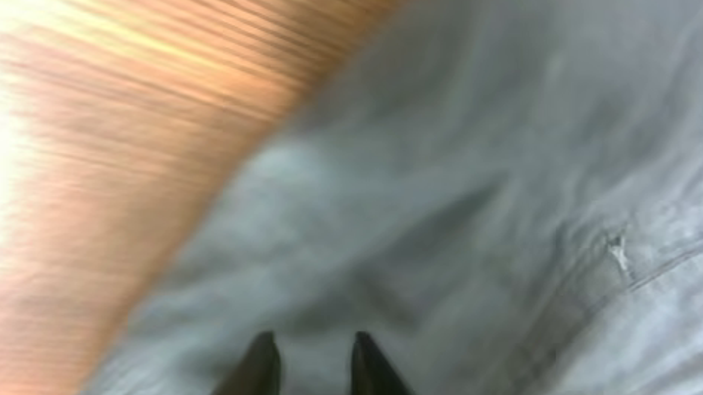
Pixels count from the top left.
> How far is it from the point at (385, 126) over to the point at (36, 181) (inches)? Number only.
3.9
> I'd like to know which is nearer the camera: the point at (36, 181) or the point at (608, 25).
point at (36, 181)
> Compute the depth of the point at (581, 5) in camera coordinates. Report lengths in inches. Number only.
5.8
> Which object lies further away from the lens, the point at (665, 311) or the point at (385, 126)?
point at (665, 311)
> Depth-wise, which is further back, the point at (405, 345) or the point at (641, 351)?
point at (641, 351)
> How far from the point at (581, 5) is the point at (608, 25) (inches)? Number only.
0.5
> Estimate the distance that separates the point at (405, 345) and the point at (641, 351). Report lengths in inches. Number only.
5.8
